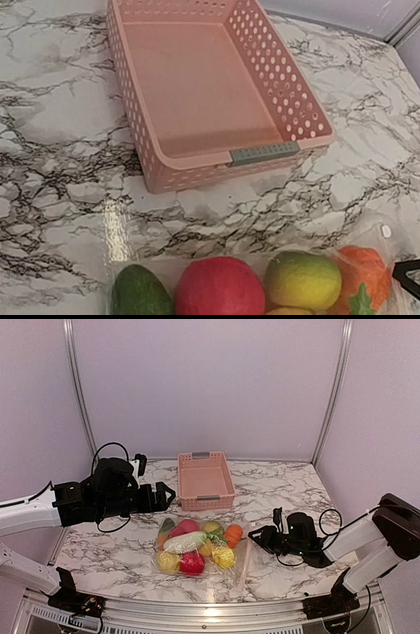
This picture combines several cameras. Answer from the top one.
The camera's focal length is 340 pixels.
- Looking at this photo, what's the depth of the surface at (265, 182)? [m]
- Approximately 0.401 m.
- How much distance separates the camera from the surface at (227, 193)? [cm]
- I'd say 37.7 cm.
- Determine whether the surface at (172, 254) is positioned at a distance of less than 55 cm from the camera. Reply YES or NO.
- YES
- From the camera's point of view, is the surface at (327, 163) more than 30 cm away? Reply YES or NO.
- YES
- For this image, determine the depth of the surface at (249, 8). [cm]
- Roughly 46.4 cm.
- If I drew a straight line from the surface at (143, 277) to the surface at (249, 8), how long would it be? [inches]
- It comes to 15.4 in.
